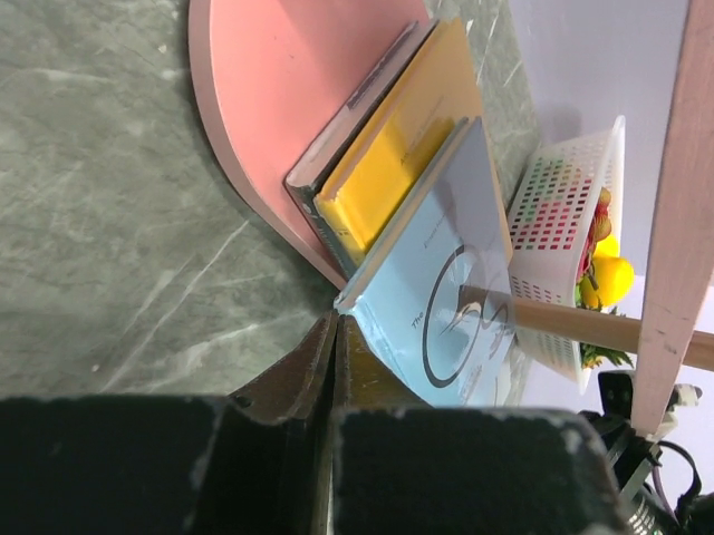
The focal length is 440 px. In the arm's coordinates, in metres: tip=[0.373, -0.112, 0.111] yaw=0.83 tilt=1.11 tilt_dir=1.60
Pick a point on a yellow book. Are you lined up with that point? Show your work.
Yellow book: at (435, 94)
Where the gripper would land if lowered straight down: (174, 281)
Offset right in the image: about 0.119 m
Offset up in the image: about 0.094 m
Image right, in the arm's axes = (cos(yaw), sin(yaw)) = (cos(0.83), sin(0.83)) = (0.675, 0.738)
Image up, in the arm's axes = (-sin(yaw), cos(yaw)) = (-0.738, 0.675)
Move = offset right * image right + offset up * image up = 0.119 * (0.675, 0.738) + 0.094 * (-0.738, 0.675) = (0.011, 0.151) m
Goal = tip + move = (0.373, -0.112) + (0.011, 0.151) = (0.384, 0.039) m
Length of the move = sqrt(0.011^2 + 0.151^2) = 0.151 m
Lined up (within 0.02 m)? 0.151 >= 0.02, so no
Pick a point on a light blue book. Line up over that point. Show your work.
Light blue book: at (427, 298)
Where the gripper would land if lowered straight down: (174, 281)
Offset right in the image: about 0.096 m
Offset up in the image: about -0.015 m
Image right, in the arm's axes = (cos(yaw), sin(yaw)) = (cos(0.83), sin(0.83)) = (0.675, 0.738)
Image up, in the arm's axes = (-sin(yaw), cos(yaw)) = (-0.738, 0.675)
Move = offset right * image right + offset up * image up = 0.096 * (0.675, 0.738) + (-0.015) * (-0.738, 0.675) = (0.076, 0.061) m
Goal = tip + move = (0.373, -0.112) + (0.076, 0.061) = (0.449, -0.051) m
Length of the move = sqrt(0.076^2 + 0.061^2) = 0.097 m
Lined up before the move (within 0.02 m)? 0.097 >= 0.02, so no
